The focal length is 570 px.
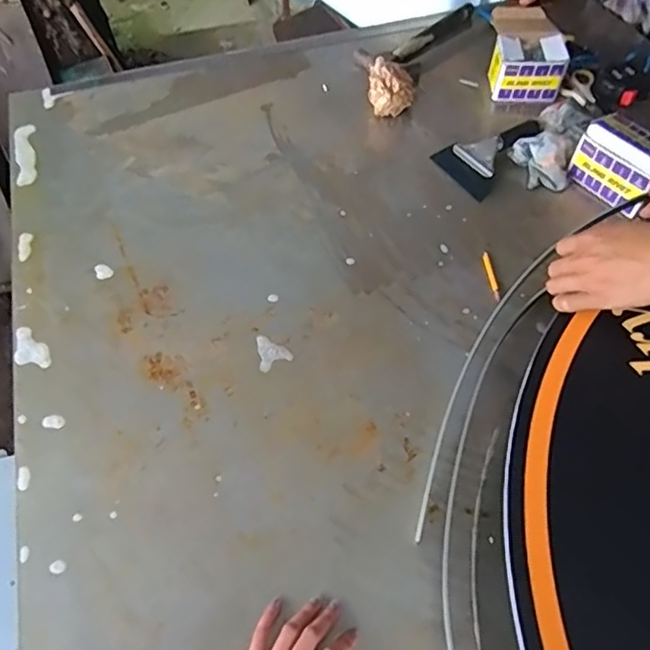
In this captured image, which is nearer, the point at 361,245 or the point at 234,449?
the point at 234,449

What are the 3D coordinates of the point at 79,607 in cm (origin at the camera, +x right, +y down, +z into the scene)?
(-25.5, 29.3, 59.5)

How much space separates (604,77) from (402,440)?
804mm

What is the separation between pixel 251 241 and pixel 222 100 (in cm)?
35.8

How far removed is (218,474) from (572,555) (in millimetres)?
378

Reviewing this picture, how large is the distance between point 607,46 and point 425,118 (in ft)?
1.774

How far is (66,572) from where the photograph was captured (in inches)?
24.09

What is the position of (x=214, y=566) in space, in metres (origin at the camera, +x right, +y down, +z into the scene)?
(-0.118, 0.257, 0.613)

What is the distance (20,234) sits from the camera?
883mm

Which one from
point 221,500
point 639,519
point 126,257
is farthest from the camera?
point 126,257

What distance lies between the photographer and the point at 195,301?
2.649 feet

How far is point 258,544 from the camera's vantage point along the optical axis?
2.034ft

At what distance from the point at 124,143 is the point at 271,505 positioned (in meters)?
0.683

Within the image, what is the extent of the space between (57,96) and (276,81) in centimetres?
41.3

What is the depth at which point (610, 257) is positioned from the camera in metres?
0.559

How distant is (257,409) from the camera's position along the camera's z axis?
712 millimetres

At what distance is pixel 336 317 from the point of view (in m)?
0.789

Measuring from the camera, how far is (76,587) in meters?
0.605

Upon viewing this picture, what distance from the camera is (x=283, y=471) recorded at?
2.179ft

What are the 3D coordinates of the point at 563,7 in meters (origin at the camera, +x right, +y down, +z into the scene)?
(0.548, -0.730, 1.321)

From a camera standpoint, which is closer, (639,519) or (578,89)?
(639,519)

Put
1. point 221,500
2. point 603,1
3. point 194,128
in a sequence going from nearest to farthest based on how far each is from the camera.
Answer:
1. point 221,500
2. point 194,128
3. point 603,1

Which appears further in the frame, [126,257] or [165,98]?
[165,98]
